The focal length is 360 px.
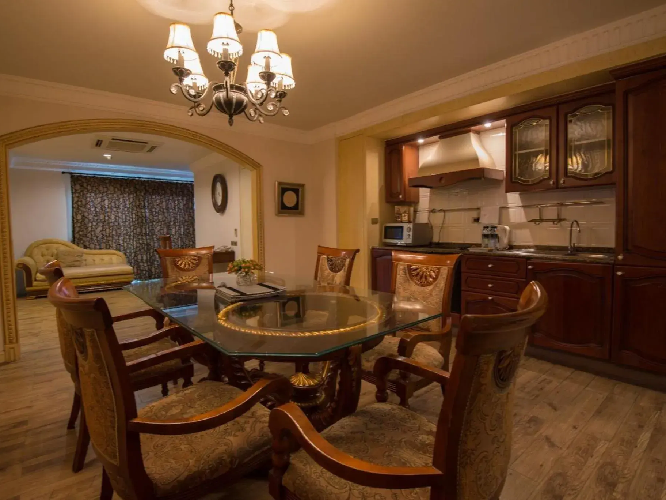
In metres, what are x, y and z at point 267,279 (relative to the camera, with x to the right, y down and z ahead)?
(-0.50, 0.23, 2.74)

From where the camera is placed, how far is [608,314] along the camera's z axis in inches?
103

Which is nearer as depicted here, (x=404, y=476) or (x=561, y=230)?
(x=404, y=476)

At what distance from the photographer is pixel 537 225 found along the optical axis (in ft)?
11.5

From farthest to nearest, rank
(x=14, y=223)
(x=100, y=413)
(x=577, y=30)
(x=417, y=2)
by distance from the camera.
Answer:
(x=14, y=223), (x=577, y=30), (x=417, y=2), (x=100, y=413)

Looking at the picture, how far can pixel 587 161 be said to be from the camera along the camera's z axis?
9.66 ft

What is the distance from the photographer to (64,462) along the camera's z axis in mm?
1708

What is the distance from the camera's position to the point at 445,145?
12.8ft

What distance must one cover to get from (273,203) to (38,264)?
194 inches

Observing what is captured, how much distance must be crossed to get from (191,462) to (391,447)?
598 millimetres

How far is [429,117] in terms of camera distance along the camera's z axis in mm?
3575

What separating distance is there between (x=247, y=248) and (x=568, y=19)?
4.61m

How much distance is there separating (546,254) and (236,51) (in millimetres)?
2755

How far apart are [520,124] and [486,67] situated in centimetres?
63

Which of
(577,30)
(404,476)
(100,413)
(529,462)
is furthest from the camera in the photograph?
(577,30)

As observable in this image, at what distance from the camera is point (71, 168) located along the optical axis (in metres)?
7.14

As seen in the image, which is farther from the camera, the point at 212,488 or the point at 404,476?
the point at 212,488

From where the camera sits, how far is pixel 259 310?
5.84 ft

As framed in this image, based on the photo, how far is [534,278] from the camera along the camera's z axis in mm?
2959

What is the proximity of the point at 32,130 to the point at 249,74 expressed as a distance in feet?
7.70

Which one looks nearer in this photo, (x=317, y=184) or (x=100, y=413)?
(x=100, y=413)

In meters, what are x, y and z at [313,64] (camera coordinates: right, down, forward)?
(-0.16, -1.50, 2.90)

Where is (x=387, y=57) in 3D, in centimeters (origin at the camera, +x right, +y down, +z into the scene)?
(43, -151, 282)
